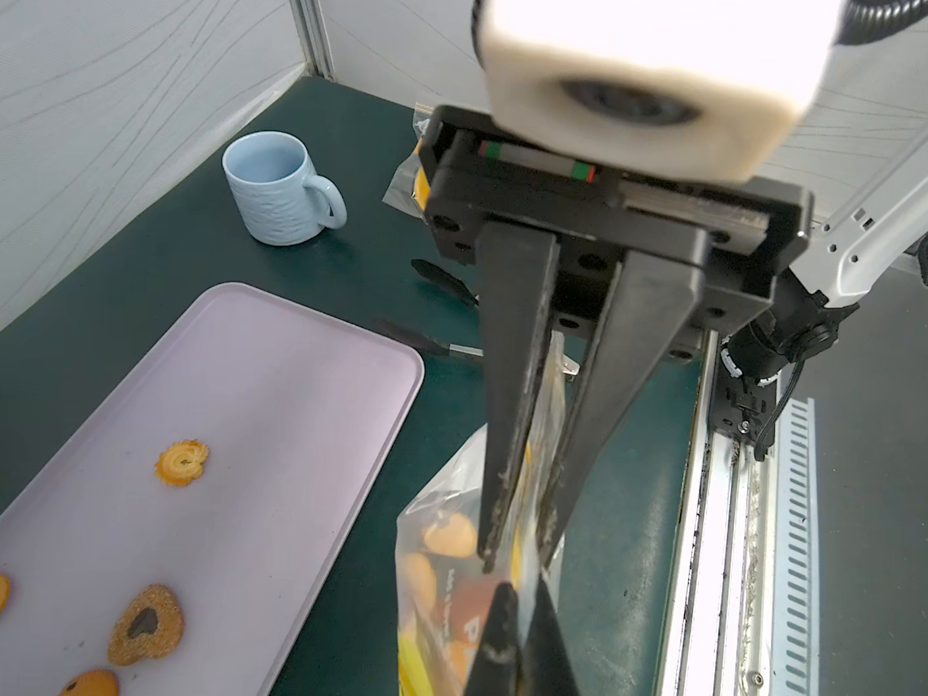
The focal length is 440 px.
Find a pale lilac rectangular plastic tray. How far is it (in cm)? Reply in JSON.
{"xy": [269, 380], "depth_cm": 45.9}
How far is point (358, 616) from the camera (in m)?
0.366
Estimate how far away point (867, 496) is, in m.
0.465
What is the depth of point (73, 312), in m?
0.478
